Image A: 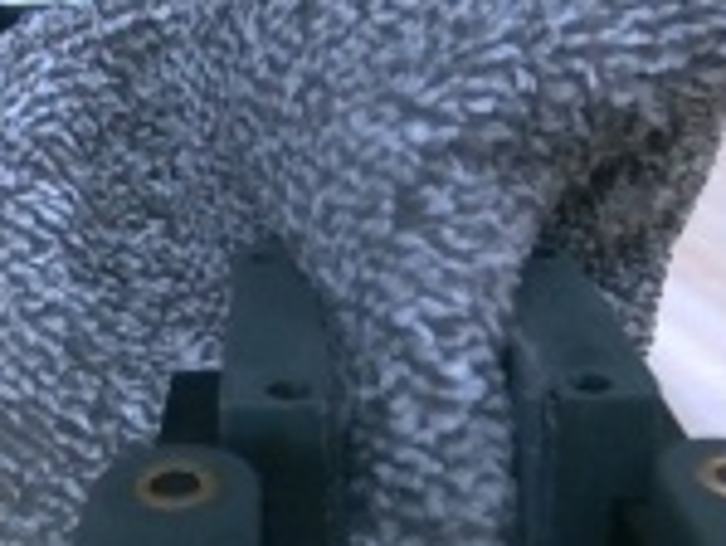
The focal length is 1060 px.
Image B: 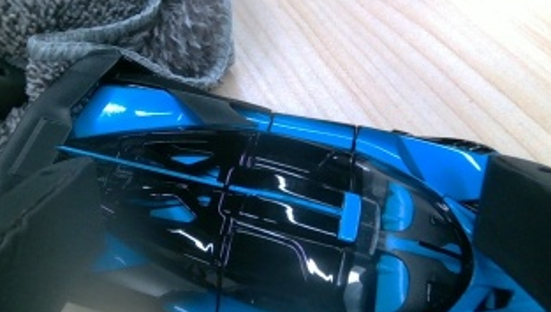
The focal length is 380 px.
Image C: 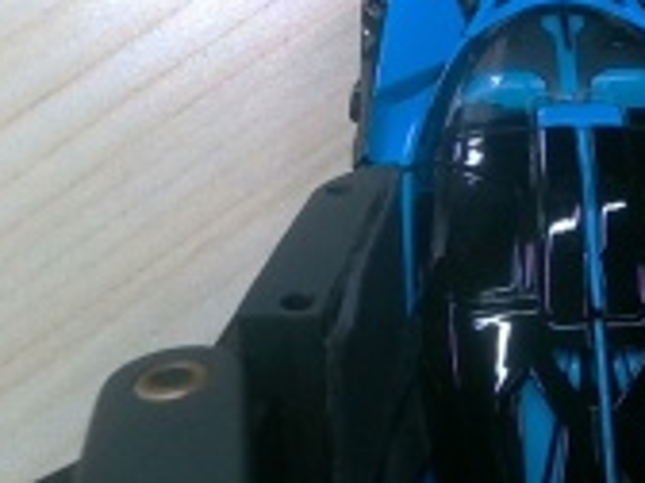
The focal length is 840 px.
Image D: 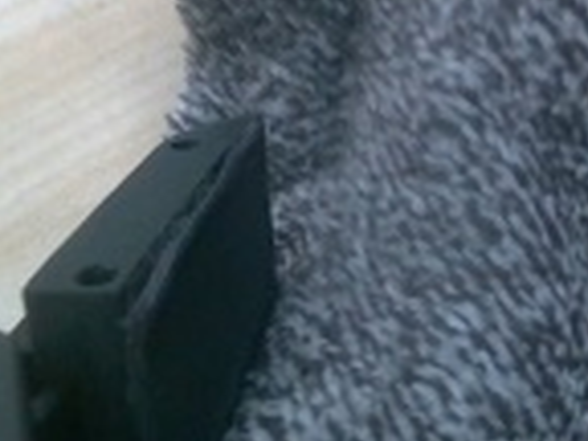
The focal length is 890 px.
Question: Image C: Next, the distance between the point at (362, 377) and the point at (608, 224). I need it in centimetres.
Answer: 3.0 cm

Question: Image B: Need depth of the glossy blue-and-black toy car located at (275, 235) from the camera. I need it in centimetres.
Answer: 8.7 cm

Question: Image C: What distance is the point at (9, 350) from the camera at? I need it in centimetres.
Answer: 14.5 cm

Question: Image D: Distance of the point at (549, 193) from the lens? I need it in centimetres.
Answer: 8.2 cm

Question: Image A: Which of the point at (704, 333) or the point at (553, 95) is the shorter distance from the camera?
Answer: the point at (553, 95)

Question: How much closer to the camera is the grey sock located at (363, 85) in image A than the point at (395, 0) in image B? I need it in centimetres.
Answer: 8.9 cm

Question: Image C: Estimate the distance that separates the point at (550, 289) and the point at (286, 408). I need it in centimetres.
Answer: 2.9 cm

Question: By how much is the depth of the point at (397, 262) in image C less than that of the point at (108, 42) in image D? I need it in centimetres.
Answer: 5.9 cm

